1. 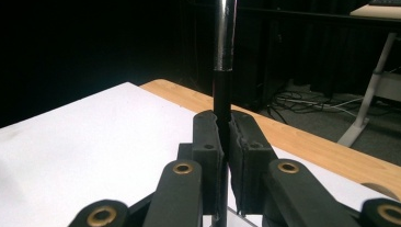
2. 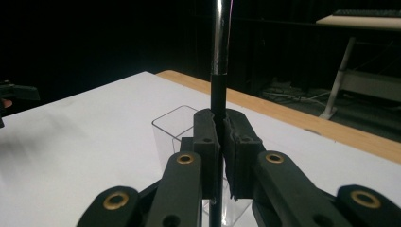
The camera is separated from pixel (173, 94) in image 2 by 57 centimeters.
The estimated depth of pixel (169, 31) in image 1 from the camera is 117 centimeters.
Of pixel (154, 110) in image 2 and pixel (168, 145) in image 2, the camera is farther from pixel (154, 110) in image 2.
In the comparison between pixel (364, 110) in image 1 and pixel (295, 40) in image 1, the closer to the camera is pixel (364, 110) in image 1.
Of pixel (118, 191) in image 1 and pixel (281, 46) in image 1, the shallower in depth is pixel (118, 191) in image 1.
